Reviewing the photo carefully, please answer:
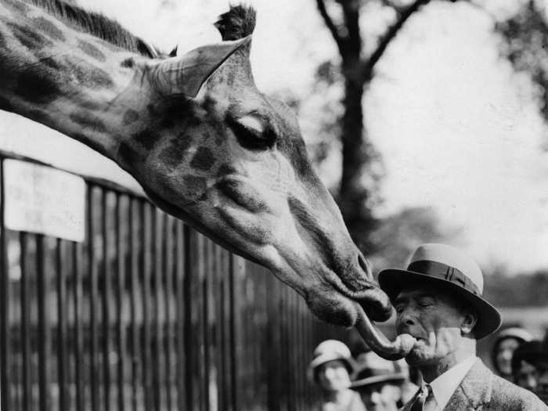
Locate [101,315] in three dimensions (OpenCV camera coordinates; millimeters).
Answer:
(-953, 609, 4598)

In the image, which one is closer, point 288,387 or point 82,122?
point 82,122

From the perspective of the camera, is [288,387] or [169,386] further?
[288,387]

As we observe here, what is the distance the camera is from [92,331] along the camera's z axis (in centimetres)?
437

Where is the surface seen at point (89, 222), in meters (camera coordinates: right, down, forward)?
(-0.97, 0.09, 4.39)

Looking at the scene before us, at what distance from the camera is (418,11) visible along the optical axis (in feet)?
23.4

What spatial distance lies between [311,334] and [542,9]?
13.3 feet

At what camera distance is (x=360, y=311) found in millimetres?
3029

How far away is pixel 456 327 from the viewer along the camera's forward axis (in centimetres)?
316

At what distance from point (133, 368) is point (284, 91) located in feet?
9.82

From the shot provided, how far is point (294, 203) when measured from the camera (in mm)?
3119

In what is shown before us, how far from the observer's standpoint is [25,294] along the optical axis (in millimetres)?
3889

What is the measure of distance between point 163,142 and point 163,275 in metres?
2.28

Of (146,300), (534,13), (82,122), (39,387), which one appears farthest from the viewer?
(534,13)

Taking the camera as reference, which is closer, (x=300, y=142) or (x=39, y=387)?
(x=300, y=142)

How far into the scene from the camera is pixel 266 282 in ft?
23.6

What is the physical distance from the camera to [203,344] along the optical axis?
5727 mm

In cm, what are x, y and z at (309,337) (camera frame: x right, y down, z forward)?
(37, 138, 873)

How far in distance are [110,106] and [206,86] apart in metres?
0.36

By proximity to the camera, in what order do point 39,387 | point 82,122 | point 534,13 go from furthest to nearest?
point 534,13 → point 39,387 → point 82,122

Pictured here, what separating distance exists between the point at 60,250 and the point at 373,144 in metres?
3.85

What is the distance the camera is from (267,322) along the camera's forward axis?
7.15 m

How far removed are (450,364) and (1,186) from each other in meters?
2.07
